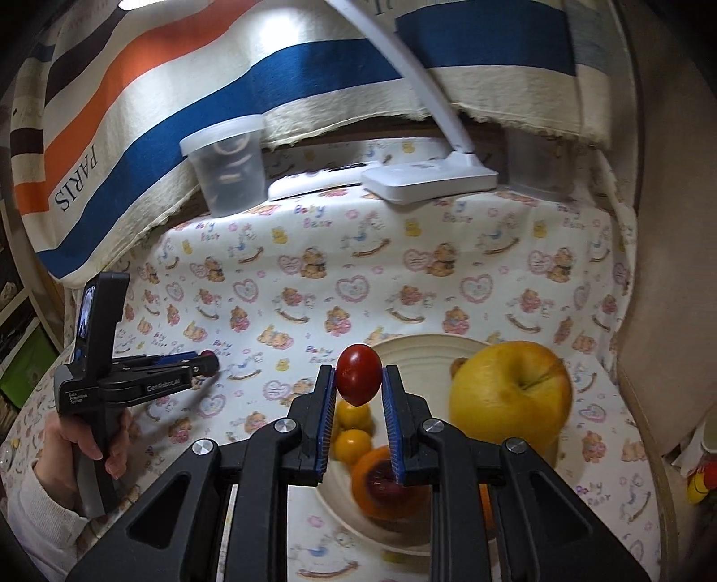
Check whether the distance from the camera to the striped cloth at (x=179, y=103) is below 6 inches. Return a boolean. false
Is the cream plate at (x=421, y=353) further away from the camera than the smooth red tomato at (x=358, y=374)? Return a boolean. true
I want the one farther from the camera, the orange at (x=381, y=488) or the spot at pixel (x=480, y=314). the spot at pixel (x=480, y=314)
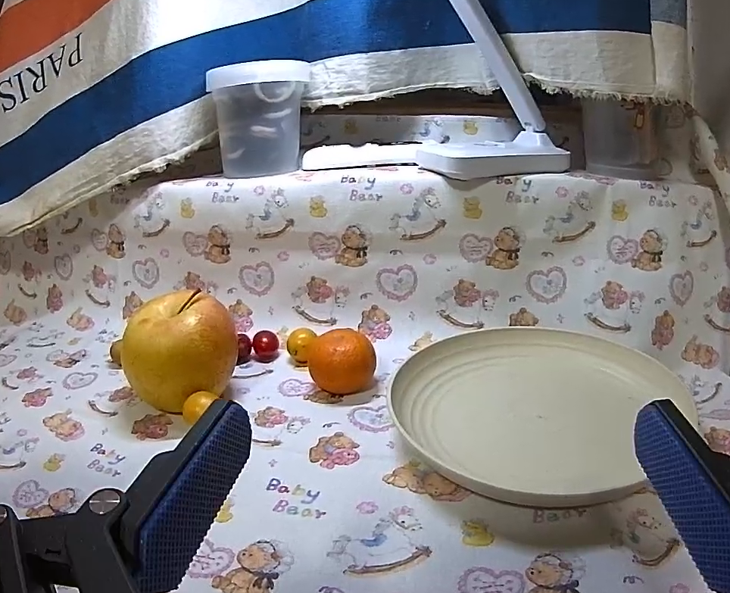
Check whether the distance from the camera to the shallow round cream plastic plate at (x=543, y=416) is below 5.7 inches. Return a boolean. false
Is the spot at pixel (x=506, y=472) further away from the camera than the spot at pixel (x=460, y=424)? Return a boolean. false
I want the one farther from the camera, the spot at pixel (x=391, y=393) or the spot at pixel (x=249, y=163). the spot at pixel (x=249, y=163)
